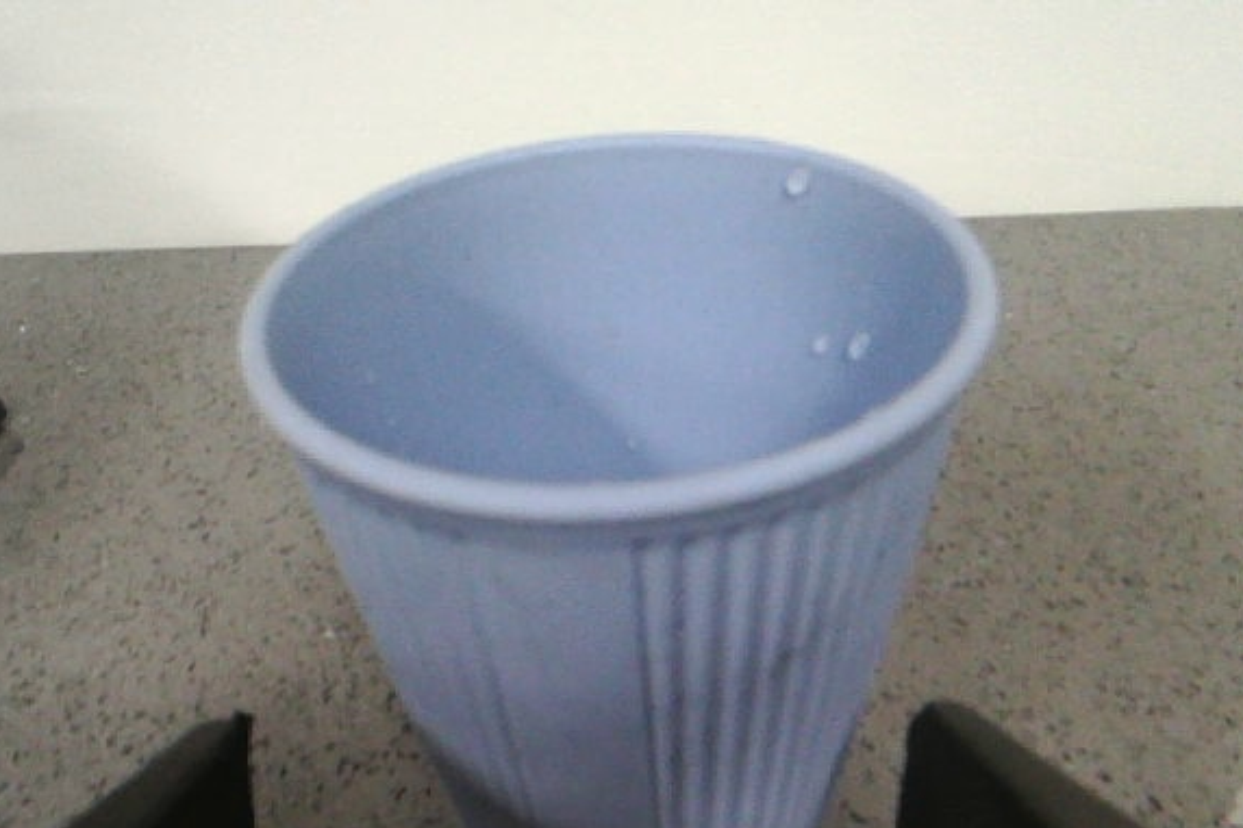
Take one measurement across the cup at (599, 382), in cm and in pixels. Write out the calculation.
Real size ≈ 9.8 cm
Edge pixels: (452, 802), (685, 137)
Size in the image = sqrt((685 - 452)^2 + (802 - 137)^2) = 705 px
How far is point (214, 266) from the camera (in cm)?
39.3
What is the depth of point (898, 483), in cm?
10.7
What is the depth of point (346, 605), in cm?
25.2
